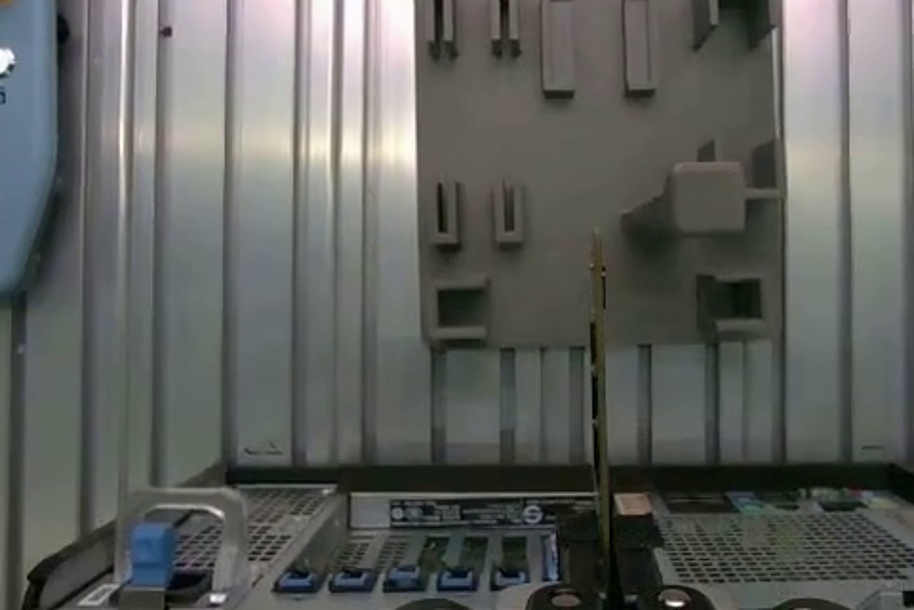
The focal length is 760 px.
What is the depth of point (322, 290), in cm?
43.2
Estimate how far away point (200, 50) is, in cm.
43.2
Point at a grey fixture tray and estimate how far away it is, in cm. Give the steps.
Location: (591, 100)
Edges: (417, 160), (781, 153)
Size in the image = sqrt((781 - 417)**2 + (160 - 153)**2) = 364 px
Real size ~ 20.0 cm
Distance from the camera = focal length * real size / size in the image = 760 * 20.0 / 364 = 41.8 cm
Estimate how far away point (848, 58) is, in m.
0.45
